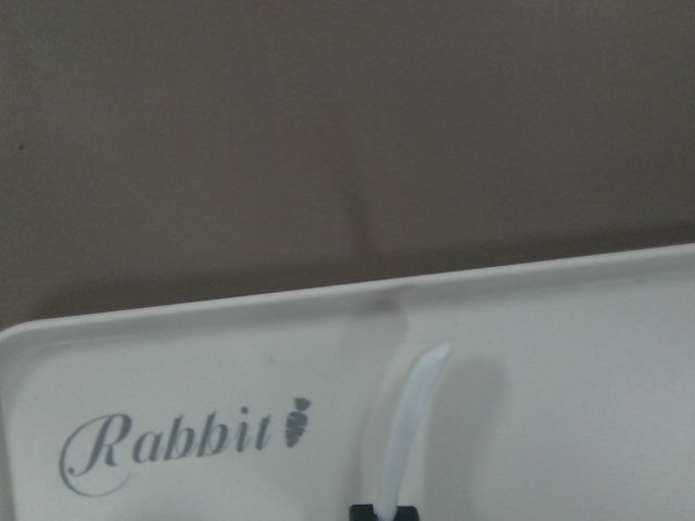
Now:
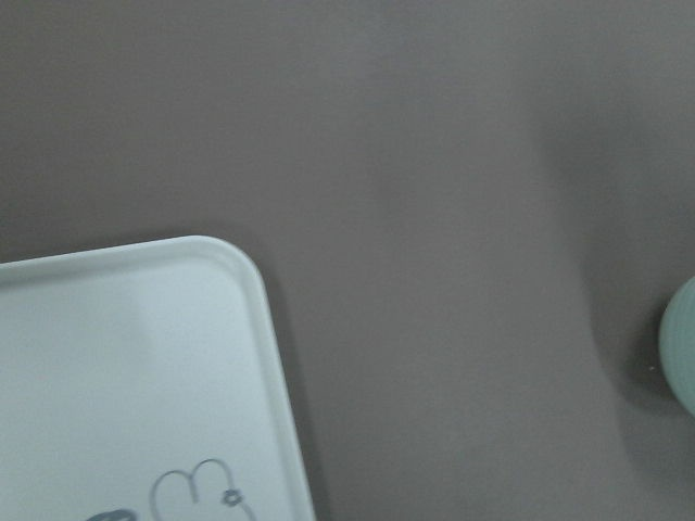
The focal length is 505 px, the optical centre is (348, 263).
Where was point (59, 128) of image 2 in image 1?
[570, 55]
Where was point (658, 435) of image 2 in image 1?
out of view
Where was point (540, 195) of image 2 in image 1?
out of view
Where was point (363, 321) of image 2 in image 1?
out of view
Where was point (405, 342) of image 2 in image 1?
out of view
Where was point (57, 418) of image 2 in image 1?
[552, 496]
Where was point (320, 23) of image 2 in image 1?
out of view
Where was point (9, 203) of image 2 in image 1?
[499, 171]
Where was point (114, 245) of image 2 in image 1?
[641, 241]
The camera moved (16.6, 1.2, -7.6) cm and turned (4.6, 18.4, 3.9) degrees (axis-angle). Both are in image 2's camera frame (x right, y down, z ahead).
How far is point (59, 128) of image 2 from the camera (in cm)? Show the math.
Same point in image 1: (570, 55)
Lens distortion: small
With the camera's turn undone = (570, 55) rotated by (-4.6, -18.4, -3.9) degrees = (380, 107)
Parallax in x = 380 - 59 = 321 px
Pixels from centre = 380 - 348 = 32 px
Depth = (focal length × move right - pixels from centre × move ahead) / parallax = (505 × 16.6 - 32 × (-7.6)) / 321 = (8383 - (-243.2)) / 321 = 8626.2 / 321 = 26.9 cm
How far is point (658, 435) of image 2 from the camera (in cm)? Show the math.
Same point in image 1: out of view, so can't triangulate
Depth by eye ≈ 37.7 cm
